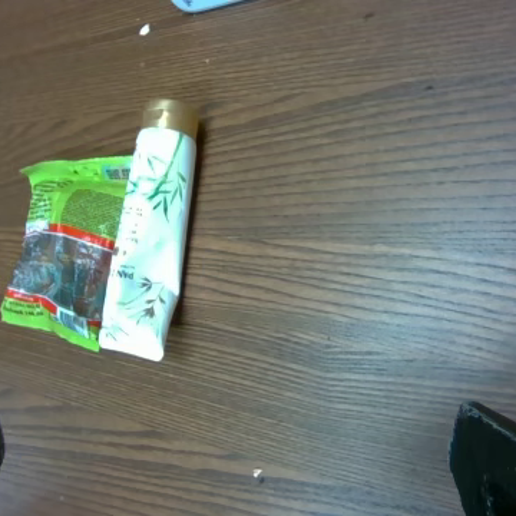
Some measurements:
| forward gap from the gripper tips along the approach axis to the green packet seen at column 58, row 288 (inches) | 12 |
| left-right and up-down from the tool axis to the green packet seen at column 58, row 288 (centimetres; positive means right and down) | (-15, 13) |
